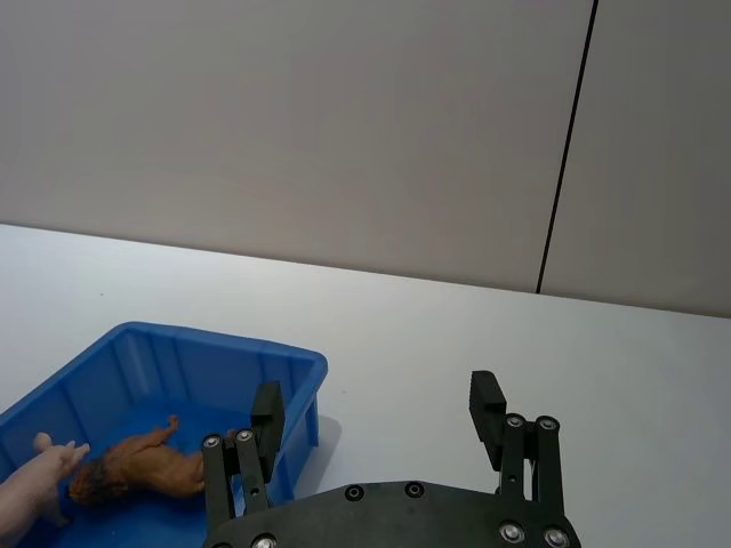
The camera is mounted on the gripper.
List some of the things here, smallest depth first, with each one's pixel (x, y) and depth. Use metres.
1. pink pig figurine: [31, 491], 0.250 m
2. brown lion figurine: [143, 461], 0.288 m
3. blue plastic bin: [129, 381], 0.360 m

